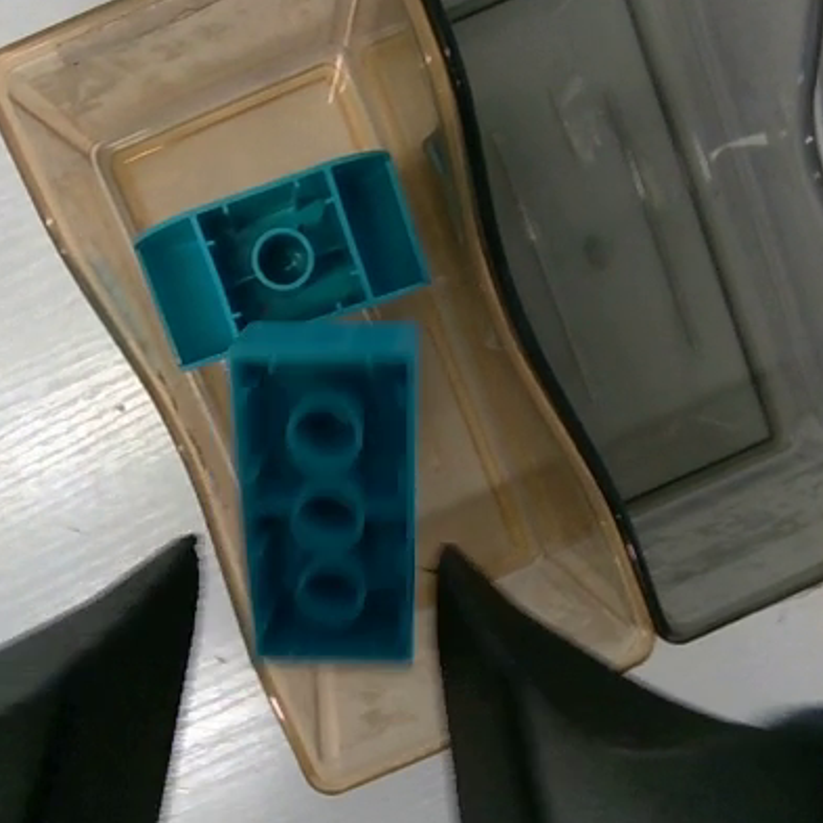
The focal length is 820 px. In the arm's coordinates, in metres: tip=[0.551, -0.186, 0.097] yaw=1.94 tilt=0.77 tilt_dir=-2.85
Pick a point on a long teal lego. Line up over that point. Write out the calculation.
Long teal lego: at (331, 486)
Where the gripper would land: (312, 556)
Error right in the image ~ 0.003 m
Error up in the image ~ 0.016 m
Image right, in the arm's axes = (cos(yaw), sin(yaw)) = (cos(1.94), sin(1.94)) = (-0.361, 0.933)
Image up, in the arm's axes = (-sin(yaw), cos(yaw)) = (-0.933, -0.361)
Move = error right * image right + error up * image up = 0.003 * (-0.361, 0.933) + 0.016 * (-0.933, -0.361) = (-0.016, -0.003) m
Goal = tip + move = (0.551, -0.186) + (-0.016, -0.003) = (0.535, -0.189) m
Distance to move = sqrt((-0.016)**2 + (-0.003)**2) = 0.016 m
Lined up before the move (within 0.02 m)? 0.016 < 0.02, so yes
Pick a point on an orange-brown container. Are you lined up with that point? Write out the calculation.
Orange-brown container: at (57, 97)
Where the gripper would land: (312, 556)
Error right in the image ~ -0.051 m
Error up in the image ~ 0.088 m
Image right, in the arm's axes = (cos(yaw), sin(yaw)) = (cos(1.94), sin(1.94)) = (-0.361, 0.933)
Image up, in the arm's axes = (-sin(yaw), cos(yaw)) = (-0.933, -0.361)
Move = error right * image right + error up * image up = -0.051 * (-0.361, 0.933) + 0.088 * (-0.933, -0.361) = (-0.064, -0.079) m
Goal = tip + move = (0.551, -0.186) + (-0.064, -0.079) = (0.487, -0.265) m
Distance to move = sqrt((-0.064)**2 + (-0.079)**2) = 0.102 m
Lined up (within 0.02 m)? 0.102 >= 0.02, so no
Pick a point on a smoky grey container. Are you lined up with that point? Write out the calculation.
Smoky grey container: at (660, 264)
Where the gripper would land: (312, 556)
Error right in the image ~ 0.097 m
Error up in the image ~ 0.063 m
Image right, in the arm's axes = (cos(yaw), sin(yaw)) = (cos(1.94), sin(1.94)) = (-0.361, 0.933)
Image up, in the arm's axes = (-sin(yaw), cos(yaw)) = (-0.933, -0.361)
Move = error right * image right + error up * image up = 0.097 * (-0.361, 0.933) + 0.063 * (-0.933, -0.361) = (-0.094, 0.068) m
Goal = tip + move = (0.551, -0.186) + (-0.094, 0.068) = (0.457, -0.118) m
Distance to move = sqrt((-0.094)**2 + 0.068**2) = 0.116 m
Lined up (within 0.02 m)? 0.116 >= 0.02, so no
